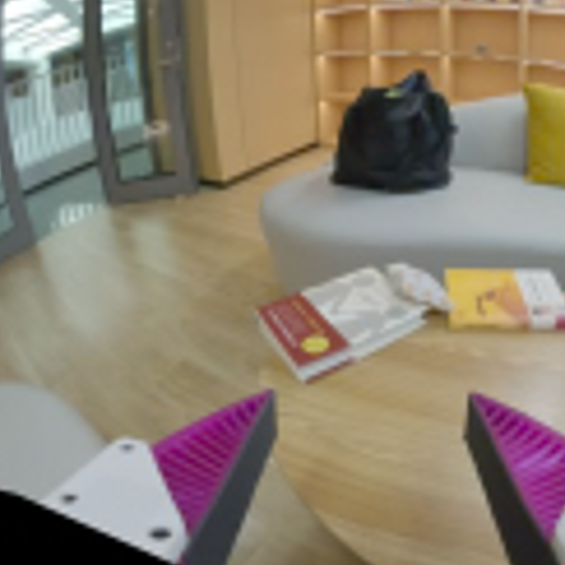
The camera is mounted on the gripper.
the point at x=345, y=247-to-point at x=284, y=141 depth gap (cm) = 176.8
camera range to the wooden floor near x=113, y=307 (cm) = 153.6
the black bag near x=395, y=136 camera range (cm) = 105.3
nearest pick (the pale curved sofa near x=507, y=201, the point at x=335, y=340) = point at x=335, y=340
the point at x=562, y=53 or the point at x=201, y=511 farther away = point at x=562, y=53
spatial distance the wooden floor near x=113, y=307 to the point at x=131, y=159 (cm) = 137.0
